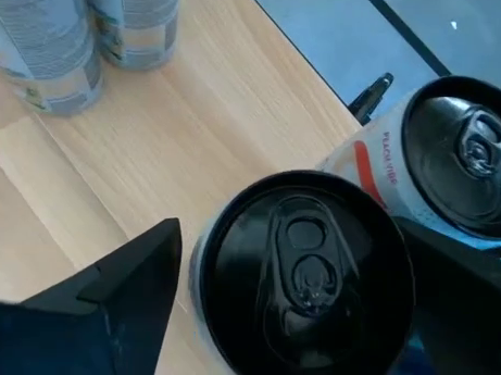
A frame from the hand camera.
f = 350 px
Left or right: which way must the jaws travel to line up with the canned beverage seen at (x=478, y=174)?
Right
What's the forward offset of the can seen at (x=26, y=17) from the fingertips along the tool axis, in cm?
Approx. 6.7cm
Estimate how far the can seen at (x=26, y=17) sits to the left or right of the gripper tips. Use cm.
Left 10.4cm
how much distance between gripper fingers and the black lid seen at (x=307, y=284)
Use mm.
Approx. 24mm
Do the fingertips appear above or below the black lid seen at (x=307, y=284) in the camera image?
Above
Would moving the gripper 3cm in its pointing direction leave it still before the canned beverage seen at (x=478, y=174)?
Nope
